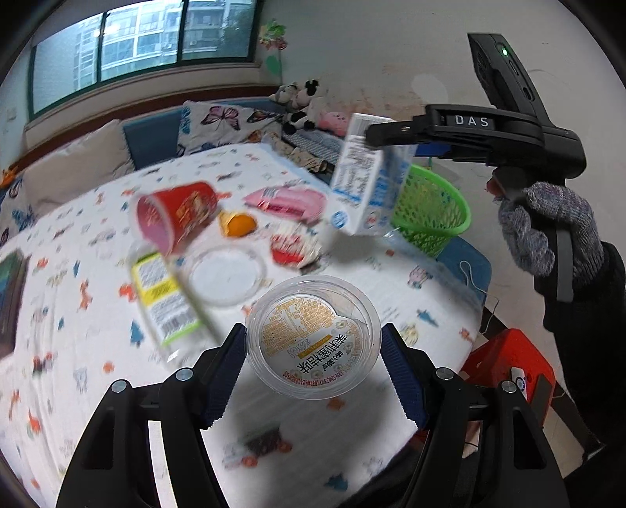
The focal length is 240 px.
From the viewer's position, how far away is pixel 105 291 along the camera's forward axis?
21.6 centimetres

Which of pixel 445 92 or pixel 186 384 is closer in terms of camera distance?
pixel 186 384

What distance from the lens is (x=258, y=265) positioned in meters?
0.285

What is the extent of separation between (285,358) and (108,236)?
0.367m

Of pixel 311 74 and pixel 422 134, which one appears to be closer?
pixel 422 134

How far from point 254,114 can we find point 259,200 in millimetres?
1093

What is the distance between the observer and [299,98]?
118.3 centimetres

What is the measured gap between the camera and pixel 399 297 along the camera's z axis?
0.913 ft

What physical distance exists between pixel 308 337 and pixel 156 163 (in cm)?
130.1

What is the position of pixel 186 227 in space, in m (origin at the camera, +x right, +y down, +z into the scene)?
(-0.155, -0.048, 0.267)

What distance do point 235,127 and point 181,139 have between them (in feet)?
0.949

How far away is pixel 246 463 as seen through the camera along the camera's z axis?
13.4 cm

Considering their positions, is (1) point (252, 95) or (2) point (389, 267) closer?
(2) point (389, 267)

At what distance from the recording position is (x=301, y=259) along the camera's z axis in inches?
10.62

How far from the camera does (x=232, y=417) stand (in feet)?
0.524

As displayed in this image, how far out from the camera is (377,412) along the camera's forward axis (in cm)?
17.8

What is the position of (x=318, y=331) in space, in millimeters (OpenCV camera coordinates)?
(4, 35, 127)

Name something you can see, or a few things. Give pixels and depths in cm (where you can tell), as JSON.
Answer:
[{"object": "bench", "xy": [98, 313]}, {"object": "green basket", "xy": [434, 219], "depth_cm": 53.2}, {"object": "clear plastic tub", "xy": [313, 336]}]
